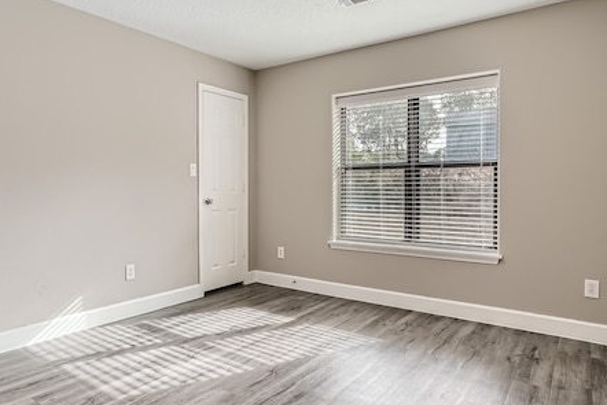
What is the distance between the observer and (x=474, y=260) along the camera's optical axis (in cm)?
369

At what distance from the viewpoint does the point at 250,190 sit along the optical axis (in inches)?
197

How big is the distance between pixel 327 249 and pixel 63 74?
2.90 m

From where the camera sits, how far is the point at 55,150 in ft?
10.3

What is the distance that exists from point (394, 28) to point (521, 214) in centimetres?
186

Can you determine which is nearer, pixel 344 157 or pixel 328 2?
pixel 328 2

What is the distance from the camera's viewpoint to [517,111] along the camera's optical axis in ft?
11.4

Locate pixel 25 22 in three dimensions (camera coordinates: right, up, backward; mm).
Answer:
(-1978, 1278, -2900)

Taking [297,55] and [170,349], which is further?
[297,55]

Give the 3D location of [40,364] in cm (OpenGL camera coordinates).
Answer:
(-168, -103, -271)

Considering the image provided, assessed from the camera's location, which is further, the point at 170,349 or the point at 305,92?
the point at 305,92

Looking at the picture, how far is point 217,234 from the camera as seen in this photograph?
4607 millimetres

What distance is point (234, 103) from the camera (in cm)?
475

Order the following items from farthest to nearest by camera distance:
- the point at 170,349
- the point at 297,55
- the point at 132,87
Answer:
the point at 297,55 → the point at 132,87 → the point at 170,349

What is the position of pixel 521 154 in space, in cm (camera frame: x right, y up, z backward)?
(169, 38, -348)

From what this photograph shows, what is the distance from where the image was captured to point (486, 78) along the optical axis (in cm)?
364

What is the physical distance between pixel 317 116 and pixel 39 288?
299cm

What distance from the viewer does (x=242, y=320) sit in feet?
12.1

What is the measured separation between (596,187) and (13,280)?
4147 millimetres

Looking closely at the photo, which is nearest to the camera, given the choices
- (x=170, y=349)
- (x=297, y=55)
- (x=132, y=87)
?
(x=170, y=349)

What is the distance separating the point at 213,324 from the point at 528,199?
2677 mm

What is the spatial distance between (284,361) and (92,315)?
1674 millimetres

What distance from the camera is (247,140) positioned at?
4.93m
